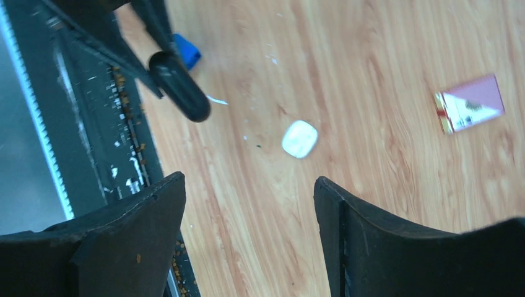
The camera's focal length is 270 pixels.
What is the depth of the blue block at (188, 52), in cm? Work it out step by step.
Physical size ≈ 4.1 cm
Opposite edges: (181, 36), (194, 63)
Apparent size = sqrt((194 - 181)^2 + (63 - 36)^2) = 30 px
Distance from the camera = focal length * physical size / apparent size = 270 * 4.1 / 30 = 36.9 cm
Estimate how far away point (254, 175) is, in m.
0.420
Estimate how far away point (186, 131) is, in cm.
41.0
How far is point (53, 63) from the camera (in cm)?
39.1
